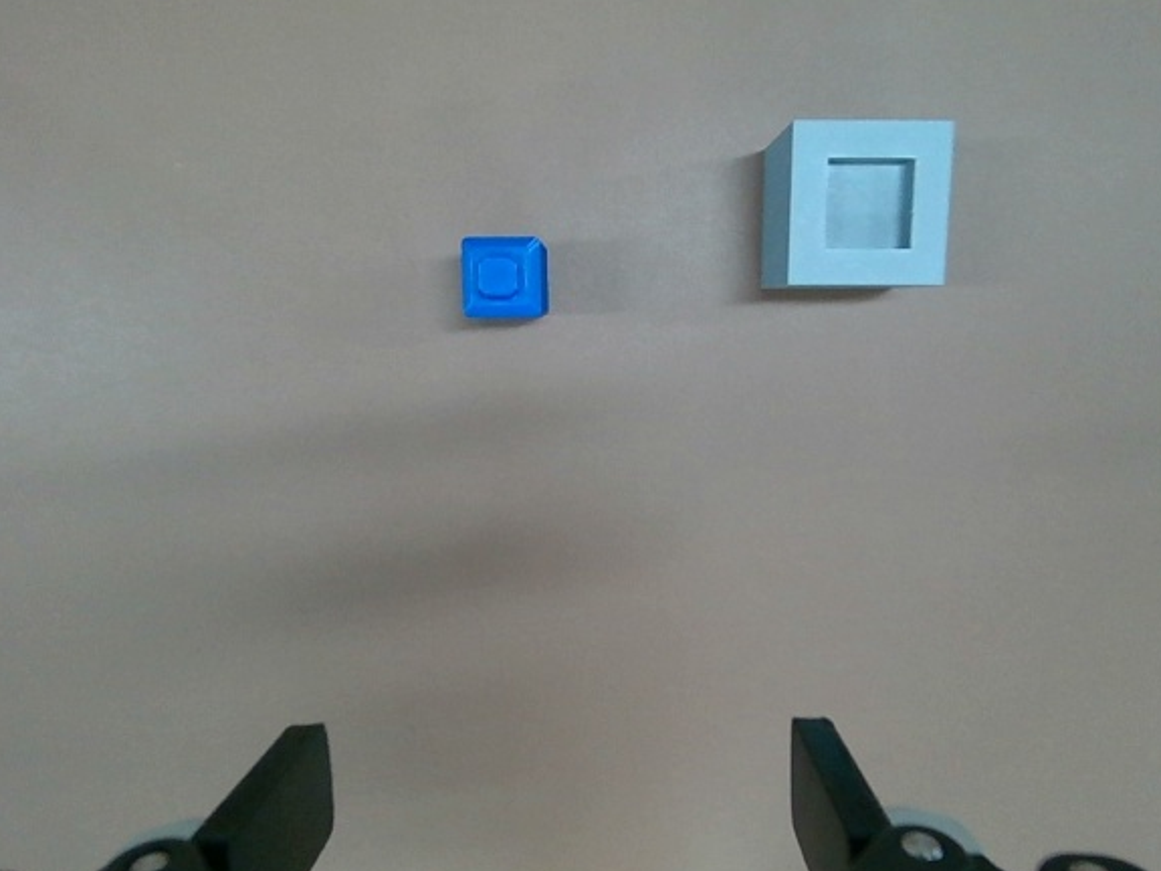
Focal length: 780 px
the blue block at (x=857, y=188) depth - 44.0 cm.
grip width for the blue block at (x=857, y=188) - 10.5 cm.
